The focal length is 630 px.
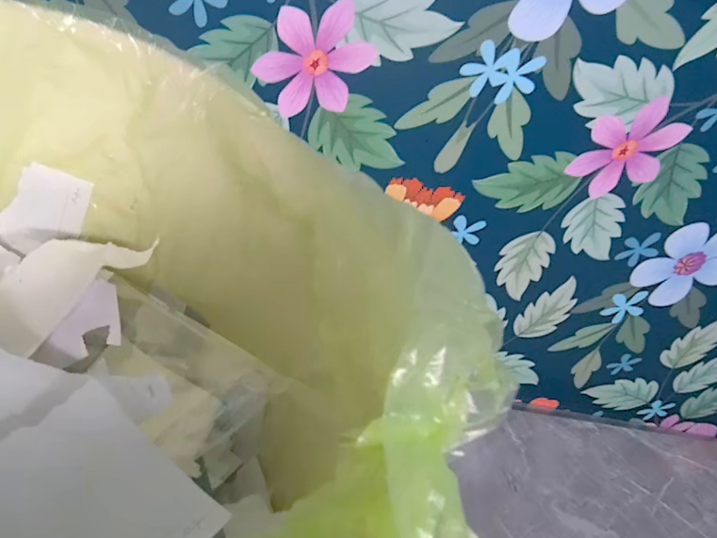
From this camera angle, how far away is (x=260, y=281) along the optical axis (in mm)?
275

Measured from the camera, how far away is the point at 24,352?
0.213 meters

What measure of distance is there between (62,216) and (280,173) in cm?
12.1

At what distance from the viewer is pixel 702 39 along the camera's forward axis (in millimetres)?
481

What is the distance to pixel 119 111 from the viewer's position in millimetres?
269

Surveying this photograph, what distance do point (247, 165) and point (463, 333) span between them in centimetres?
12.6

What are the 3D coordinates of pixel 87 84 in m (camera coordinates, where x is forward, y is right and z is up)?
(0.262, -0.117, 0.074)

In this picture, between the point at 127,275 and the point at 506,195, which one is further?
the point at 506,195

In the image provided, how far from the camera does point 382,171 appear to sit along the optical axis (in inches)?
19.56

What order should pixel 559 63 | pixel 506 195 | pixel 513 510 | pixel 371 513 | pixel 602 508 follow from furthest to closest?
pixel 602 508
pixel 513 510
pixel 506 195
pixel 559 63
pixel 371 513

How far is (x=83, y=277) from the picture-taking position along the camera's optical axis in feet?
0.824

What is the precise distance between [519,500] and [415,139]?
330 millimetres

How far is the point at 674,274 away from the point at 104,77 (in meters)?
0.536

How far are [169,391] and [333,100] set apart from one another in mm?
281

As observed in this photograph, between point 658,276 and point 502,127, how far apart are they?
232 millimetres

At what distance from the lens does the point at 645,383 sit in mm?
748

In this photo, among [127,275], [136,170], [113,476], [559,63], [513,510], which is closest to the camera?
[113,476]

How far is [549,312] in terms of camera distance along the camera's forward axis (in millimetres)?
644

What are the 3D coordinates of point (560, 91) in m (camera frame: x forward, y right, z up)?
(0.484, 0.125, 0.106)

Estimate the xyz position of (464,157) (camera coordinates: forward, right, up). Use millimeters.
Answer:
(504, 69, 72)

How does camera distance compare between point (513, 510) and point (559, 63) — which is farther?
point (513, 510)

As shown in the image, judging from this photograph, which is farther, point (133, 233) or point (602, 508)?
point (602, 508)

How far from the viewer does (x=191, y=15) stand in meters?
0.388
